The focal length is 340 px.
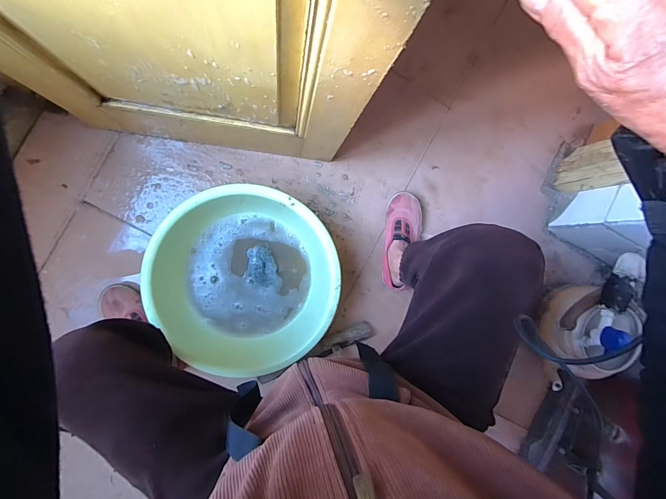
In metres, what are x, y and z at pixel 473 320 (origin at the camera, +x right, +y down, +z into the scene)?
(0.167, 0.085, 0.401)

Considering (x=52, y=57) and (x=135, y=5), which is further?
(x=52, y=57)

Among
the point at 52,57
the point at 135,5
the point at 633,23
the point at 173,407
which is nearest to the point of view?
the point at 633,23

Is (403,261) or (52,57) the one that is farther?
(403,261)

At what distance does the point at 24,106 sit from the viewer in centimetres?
65.5

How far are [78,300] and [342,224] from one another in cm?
58.3

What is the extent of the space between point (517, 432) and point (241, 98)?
1.05 m

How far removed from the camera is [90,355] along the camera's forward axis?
33.1 centimetres

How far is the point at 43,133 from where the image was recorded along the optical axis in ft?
2.27

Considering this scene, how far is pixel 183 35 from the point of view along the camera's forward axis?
0.34m

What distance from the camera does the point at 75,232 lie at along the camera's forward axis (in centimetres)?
70.9

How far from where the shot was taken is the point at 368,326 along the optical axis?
79.6 centimetres

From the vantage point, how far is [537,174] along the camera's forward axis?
87.0cm

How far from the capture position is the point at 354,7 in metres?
0.26

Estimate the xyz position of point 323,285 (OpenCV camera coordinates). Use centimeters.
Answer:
(-2.1, 7.5, 70.4)

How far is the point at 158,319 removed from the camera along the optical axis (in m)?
0.64

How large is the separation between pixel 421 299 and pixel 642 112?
1.120ft

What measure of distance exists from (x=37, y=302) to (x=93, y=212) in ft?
2.44

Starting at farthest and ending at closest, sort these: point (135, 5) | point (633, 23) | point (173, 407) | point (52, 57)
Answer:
point (52, 57)
point (173, 407)
point (135, 5)
point (633, 23)

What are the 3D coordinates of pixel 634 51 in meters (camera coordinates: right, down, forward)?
(0.135, -0.089, 0.151)

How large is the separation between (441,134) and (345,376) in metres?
0.66

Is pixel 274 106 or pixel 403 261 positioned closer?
pixel 274 106

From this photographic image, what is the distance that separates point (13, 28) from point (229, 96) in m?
0.23
